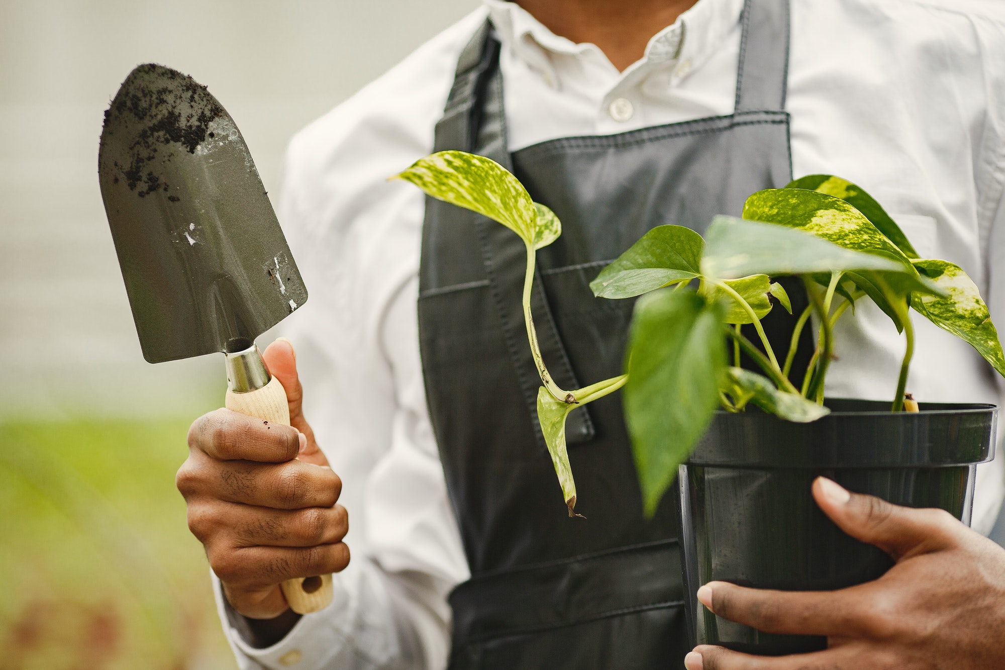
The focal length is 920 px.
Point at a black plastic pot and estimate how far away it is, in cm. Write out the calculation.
Position in the image: (783, 511)
Edges: (686, 565), (994, 408)
Size in pixels = √((994 - 686)² + (565 - 408)²) = 346 px
Physical size ≈ 14.3 cm
Distance from the camera = focal length · physical size / size in pixels = 920 · 14.3 / 346 = 38.0 cm
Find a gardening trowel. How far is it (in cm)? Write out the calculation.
Position in the image: (198, 246)
Edges: (141, 69), (318, 607)
Size in pixels = √((318 - 141)² + (607 - 69)²) = 566 px
Physical size ≈ 29.3 cm
Distance from the camera = focal length · physical size / size in pixels = 920 · 29.3 / 566 = 47.6 cm
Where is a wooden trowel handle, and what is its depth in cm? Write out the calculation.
Position in the image: (278, 413)
Edges: (246, 351), (314, 610)
Size in pixels = √((314 - 246)² + (610 - 351)²) = 268 px
Physical size ≈ 14.5 cm
Distance from the camera = focal length · physical size / size in pixels = 920 · 14.5 / 268 = 49.8 cm
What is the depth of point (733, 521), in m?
0.39
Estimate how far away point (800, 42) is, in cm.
62.9
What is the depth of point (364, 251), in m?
0.71
